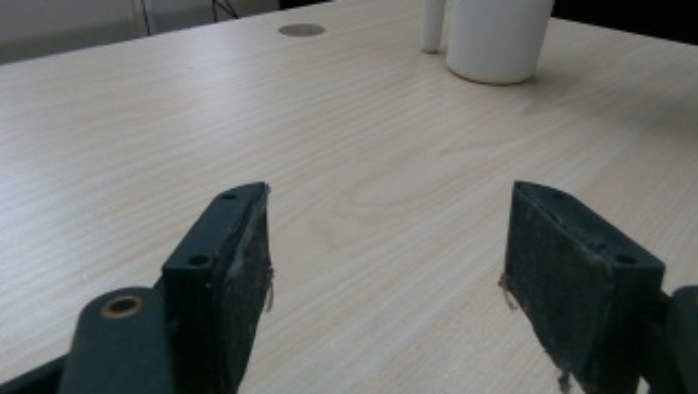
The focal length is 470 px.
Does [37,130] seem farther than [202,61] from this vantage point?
No

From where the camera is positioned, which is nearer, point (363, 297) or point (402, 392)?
point (402, 392)

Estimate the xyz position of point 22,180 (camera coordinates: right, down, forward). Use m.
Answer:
(-0.163, -0.008, 0.234)

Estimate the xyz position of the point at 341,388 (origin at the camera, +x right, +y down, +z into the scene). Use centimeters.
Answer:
(-0.2, 5.8, 14.4)

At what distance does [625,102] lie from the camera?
33.1 centimetres

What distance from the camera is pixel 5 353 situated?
0.151 meters

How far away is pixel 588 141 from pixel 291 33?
0.979 feet

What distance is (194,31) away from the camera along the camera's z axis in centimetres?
46.1

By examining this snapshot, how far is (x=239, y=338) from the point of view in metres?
0.082

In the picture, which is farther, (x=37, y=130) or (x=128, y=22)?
(x=128, y=22)

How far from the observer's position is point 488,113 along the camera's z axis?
0.311m

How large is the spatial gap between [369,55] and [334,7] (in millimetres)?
185

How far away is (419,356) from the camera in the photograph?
0.506 ft

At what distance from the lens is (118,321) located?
0.215 feet

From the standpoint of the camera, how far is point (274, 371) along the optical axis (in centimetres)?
14.9

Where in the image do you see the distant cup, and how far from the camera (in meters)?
[503, 14], 0.318 meters

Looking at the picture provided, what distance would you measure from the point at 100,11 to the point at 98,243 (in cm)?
152.9

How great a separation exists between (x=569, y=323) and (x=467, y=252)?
12.0 centimetres
